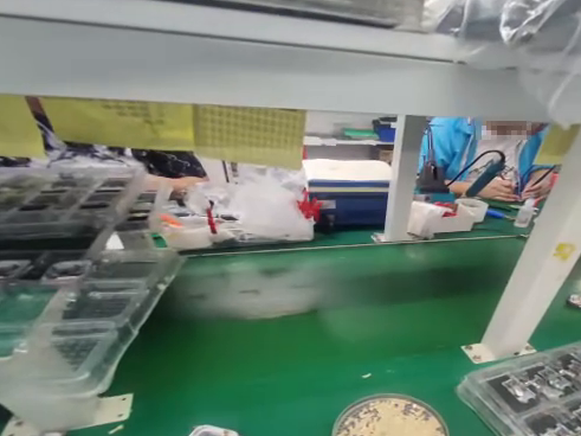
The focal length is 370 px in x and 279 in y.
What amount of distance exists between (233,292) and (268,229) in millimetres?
190

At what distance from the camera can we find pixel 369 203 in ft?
2.821

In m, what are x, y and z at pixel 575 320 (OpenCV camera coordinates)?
(0.464, 0.209, 0.488)

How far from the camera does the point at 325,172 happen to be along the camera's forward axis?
90.2 centimetres

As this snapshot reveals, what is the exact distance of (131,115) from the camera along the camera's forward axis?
65.3 cm

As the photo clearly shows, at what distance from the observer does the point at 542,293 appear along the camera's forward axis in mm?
337

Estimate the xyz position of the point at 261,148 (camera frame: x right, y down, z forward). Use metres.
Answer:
(-0.036, -0.137, 0.669)

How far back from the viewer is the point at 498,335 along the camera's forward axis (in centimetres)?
38.5

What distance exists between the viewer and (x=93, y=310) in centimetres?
36.8

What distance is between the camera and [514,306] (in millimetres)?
354

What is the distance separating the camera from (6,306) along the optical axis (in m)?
0.382

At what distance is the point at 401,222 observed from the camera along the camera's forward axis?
30.27 inches

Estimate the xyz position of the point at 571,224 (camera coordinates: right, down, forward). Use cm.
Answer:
(25.3, -0.1, 29.5)
